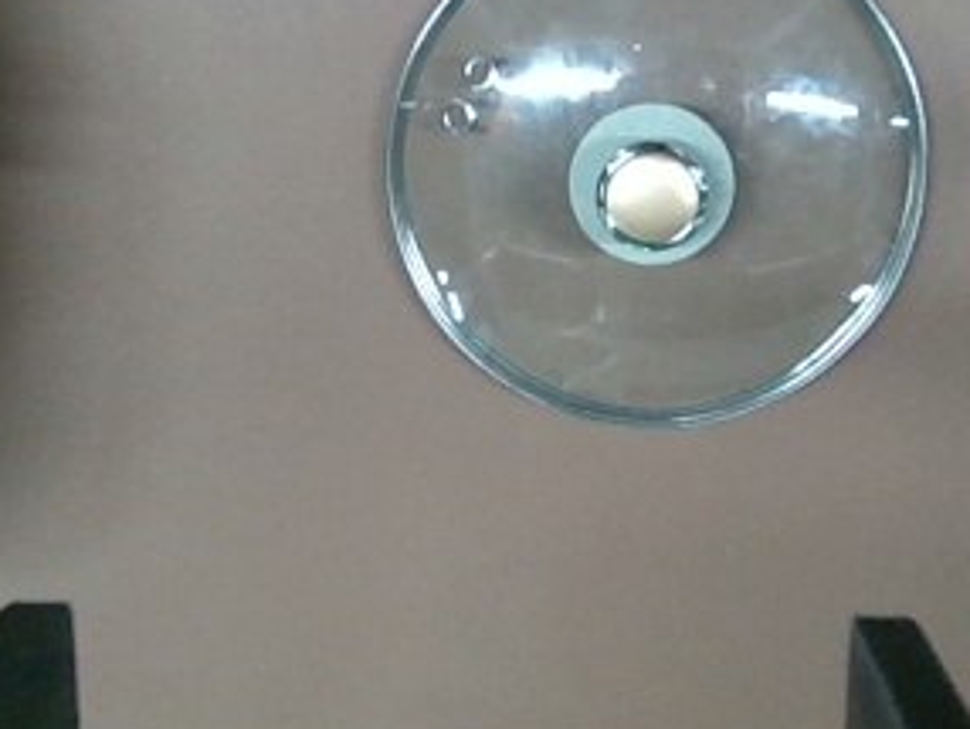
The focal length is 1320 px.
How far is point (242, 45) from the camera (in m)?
0.60
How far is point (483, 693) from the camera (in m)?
0.66
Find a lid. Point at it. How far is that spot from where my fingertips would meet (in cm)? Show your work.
Where the fingertips would meet: pixel (463, 687), depth ~ 16.4 cm
Lid: pixel (659, 150), depth ~ 54.8 cm
Forward = object depth - fingertip depth = 54.8 - 16.4 = 38.4 cm
Right of the fingertips ~ 5.7 cm
Down from the fingertips ~ -7.9 cm
Distance = sqrt(forward**2 + right**2 + down**2) = sqrt(38.4**2 + 5.7**2 + (-7.9)**2) = 39.6 cm
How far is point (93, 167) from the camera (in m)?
0.61
